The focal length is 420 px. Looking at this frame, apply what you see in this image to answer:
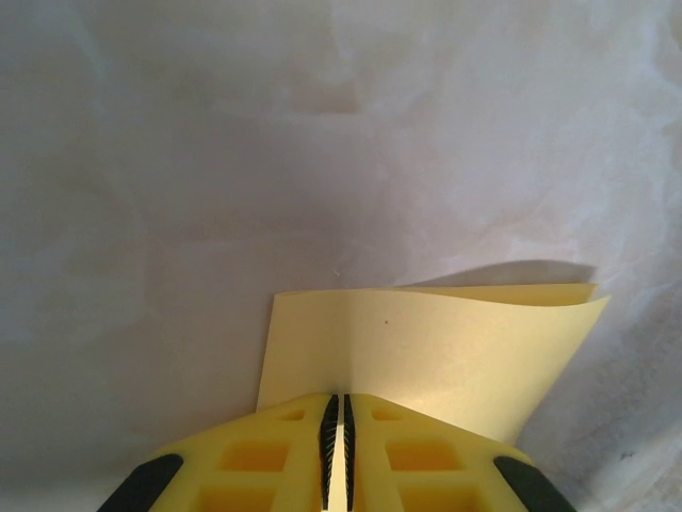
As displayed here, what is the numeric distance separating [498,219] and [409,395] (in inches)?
1.81

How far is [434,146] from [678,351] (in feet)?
0.539

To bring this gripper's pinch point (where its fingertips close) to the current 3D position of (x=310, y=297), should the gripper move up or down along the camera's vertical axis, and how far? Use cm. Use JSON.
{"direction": "up", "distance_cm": 2.7}

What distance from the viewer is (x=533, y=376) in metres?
0.121

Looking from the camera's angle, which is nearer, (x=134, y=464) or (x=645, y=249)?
(x=134, y=464)

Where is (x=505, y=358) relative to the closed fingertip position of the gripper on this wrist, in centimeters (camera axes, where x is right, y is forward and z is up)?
(4.5, 1.7, 0.8)

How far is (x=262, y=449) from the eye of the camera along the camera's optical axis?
2.85 inches

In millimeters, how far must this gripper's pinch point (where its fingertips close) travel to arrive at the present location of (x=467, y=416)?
43

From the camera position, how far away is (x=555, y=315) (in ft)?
0.366

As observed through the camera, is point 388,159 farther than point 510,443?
No

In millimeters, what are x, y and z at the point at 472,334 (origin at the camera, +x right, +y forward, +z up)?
(33, 100, -18)

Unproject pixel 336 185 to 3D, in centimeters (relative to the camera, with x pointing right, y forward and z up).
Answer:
(0.0, 7.0, 1.2)

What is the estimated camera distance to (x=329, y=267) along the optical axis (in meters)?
0.077

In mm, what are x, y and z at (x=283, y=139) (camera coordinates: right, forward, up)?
(-8, 63, 18)

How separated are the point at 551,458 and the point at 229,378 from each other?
142 millimetres

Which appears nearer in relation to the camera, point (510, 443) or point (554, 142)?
point (554, 142)

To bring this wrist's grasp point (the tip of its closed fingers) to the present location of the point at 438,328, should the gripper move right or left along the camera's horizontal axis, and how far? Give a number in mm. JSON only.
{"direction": "right", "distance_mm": 23}

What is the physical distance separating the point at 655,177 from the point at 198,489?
12.9 centimetres

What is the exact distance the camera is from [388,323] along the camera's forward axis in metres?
0.088

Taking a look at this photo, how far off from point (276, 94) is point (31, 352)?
0.170ft

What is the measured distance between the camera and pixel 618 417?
17.2cm

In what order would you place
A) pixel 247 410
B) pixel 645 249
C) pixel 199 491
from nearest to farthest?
pixel 199 491 → pixel 247 410 → pixel 645 249

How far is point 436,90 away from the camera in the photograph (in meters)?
0.071

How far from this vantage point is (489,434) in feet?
0.415

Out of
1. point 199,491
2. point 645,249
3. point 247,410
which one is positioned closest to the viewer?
point 199,491

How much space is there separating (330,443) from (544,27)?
88mm

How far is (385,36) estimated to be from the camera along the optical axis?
0.208 ft
